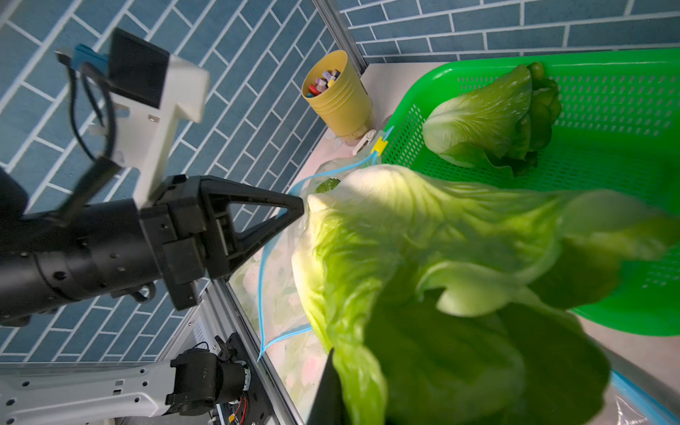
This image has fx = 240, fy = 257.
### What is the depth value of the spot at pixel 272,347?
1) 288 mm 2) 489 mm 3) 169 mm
2

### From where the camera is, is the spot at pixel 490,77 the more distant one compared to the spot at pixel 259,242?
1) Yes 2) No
1

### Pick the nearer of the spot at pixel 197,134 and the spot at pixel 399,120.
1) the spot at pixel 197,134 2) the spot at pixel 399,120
2

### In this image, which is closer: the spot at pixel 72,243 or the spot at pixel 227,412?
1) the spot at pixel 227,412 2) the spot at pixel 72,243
2

